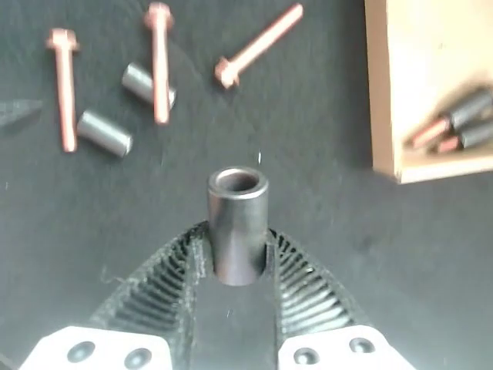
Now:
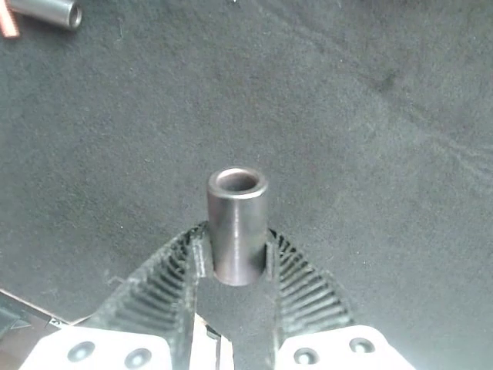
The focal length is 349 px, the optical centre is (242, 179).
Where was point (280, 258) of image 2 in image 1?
on the gripper
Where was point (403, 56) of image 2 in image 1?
[381, 227]
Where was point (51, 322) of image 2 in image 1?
out of view
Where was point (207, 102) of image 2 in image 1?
hidden
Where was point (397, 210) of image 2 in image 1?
hidden
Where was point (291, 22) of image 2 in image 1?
[299, 184]
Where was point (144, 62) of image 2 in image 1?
[174, 190]
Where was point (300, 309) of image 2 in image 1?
moved
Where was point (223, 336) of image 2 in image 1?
out of view
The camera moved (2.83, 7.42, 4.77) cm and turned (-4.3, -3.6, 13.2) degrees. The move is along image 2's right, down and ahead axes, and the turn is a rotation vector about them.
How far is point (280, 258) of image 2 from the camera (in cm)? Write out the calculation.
Same point in image 1: it moves with the camera, so can't triangulate
Depth ≈ 11.2 cm
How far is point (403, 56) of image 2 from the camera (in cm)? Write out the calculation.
Same point in image 1: (381, 227)
Lens distortion: small
With the camera's turn undone = (381, 227) rotated by (4.3, 3.6, -13.2) degrees = (411, 165)
Parallax in y = 165 - 56 = 109 px
Pixels from centre = 165 - 179 = -14 px
Depth = (focal length × move down - pixels from centre × move ahead) / parallax = (349 × 7.42 - (-14) × 4.77) / 109 = (2589.58 - (-66.78)) / 109 = 2656.36 / 109 = 24.4 cm
